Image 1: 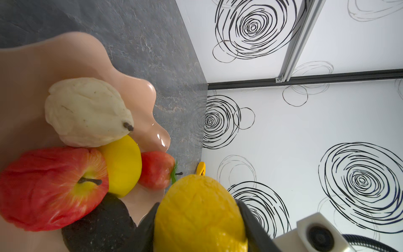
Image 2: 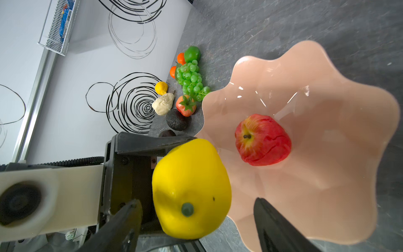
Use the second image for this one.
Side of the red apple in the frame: right.
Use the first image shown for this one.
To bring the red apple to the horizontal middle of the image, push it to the right.
